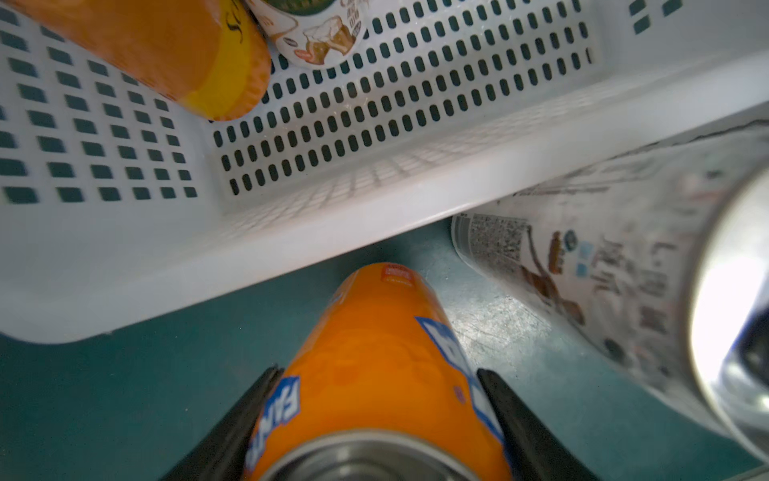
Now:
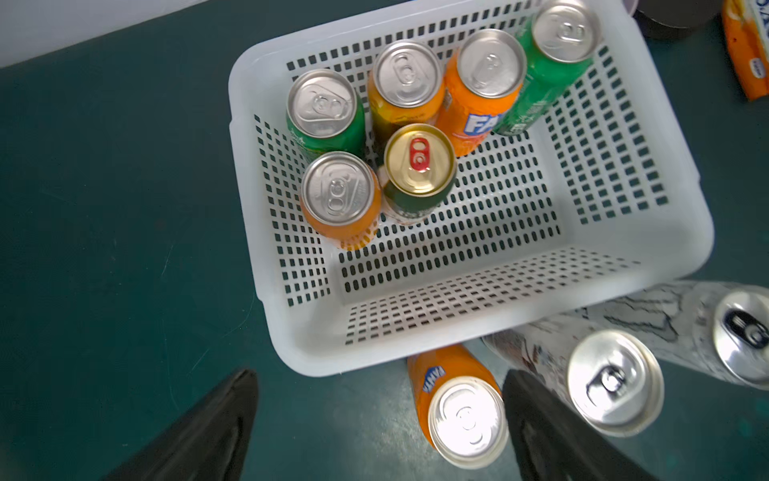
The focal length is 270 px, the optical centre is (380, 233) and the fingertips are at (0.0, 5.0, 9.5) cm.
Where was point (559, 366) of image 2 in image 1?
[645, 274]
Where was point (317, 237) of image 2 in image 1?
[155, 98]
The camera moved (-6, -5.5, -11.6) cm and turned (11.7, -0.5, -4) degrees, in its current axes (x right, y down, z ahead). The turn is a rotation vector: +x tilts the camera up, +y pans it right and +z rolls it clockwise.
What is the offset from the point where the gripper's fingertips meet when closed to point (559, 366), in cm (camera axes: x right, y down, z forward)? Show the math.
Same point in image 1: (645, 274)
Lens distortion: small
Corrected for the turn = (645, 274) rotated by (-11.7, 0.5, 4) degrees = (661, 354)
Disparity in x = 661 - 559 = 102 px
Pixels from centre = 661 - 380 = 281 px
Depth = (focal length * move right - pixels from centre * move ahead) / disparity = (270 * (-6) - 281 * (-11.6)) / 102 = (-1620 - (-3259.6)) / 102 = 1639.6 / 102 = 16.1 cm
Right of the camera: about 10.7 cm
Down from the camera: about 7.5 cm
From the fingertips = (right, down, depth) - fingertips = (10.7, 7.5, 16.1) - (0.0, 5.0, 9.5) = (10.7, 2.5, 6.6) cm
Would closing now pinch that exact spot? no
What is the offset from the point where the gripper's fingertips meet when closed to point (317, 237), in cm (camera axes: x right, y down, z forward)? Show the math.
Same point in image 1: (155, 98)
Lens distortion: small
Corrected for the turn = (155, 98) rotated by (-11.7, 0.5, 4) degrees = (184, 148)
Disparity in x = 184 - 317 = -133 px
Pixels from centre = 184 - 380 = -196 px
Depth = (focal length * move right - pixels from centre * move ahead) / disparity = (270 * (-6) - (-196) * (-11.6)) / (-133) = (-1620 - 2273.6) / (-133) = -3893.6 / (-133) = 29.3 cm
Right of the camera = (x - centre x) * depth / focal length = (317 - 380) * 29.3 / 270 = -6.8 cm
Down from the camera = (y - centre y) * depth / focal length = (237 - 233) * 29.3 / 270 = 0.4 cm
From the fingertips = (right, down, depth) - fingertips = (-6.8, 0.4, 29.3) - (0.0, 5.0, 9.5) = (-6.8, -4.6, 19.8) cm
Would closing now pinch that exact spot? no
